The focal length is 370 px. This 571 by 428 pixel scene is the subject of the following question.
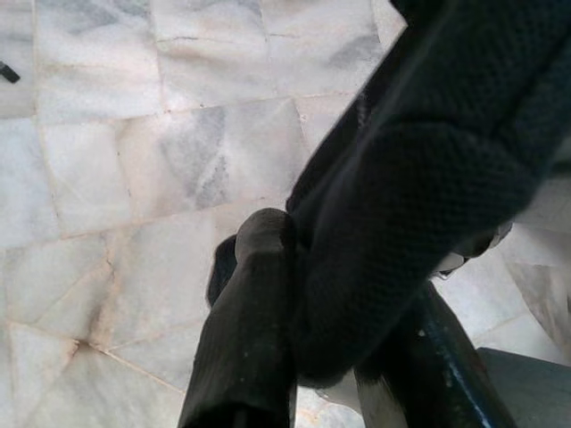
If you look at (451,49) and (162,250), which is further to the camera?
(162,250)

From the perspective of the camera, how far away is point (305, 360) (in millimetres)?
65

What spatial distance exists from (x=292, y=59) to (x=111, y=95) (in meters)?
0.457

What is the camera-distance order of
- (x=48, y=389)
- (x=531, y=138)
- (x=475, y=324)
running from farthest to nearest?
(x=475, y=324), (x=48, y=389), (x=531, y=138)

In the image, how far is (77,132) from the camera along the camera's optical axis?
2.659 feet

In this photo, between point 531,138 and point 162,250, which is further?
point 162,250

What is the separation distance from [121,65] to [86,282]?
1.701ft

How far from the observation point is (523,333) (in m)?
0.858

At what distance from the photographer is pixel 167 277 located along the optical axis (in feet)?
2.482

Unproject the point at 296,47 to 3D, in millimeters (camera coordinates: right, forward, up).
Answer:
(19, 964, 445)

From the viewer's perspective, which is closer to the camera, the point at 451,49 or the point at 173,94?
the point at 451,49

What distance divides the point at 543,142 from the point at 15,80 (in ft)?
3.458

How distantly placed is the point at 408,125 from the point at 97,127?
2.953 feet

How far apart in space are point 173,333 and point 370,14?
98.7cm

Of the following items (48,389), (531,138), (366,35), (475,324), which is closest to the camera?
(531,138)

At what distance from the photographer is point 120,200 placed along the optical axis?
0.785 m

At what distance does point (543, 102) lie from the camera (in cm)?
6.2

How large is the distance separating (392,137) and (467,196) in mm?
18

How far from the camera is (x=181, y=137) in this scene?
846mm

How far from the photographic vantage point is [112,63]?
34.20 inches

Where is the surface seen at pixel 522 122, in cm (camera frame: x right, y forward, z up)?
(4.0, 6.2, 1.6)

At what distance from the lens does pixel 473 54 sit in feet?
0.209

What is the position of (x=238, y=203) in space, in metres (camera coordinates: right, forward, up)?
(-0.116, 0.825, 0.023)
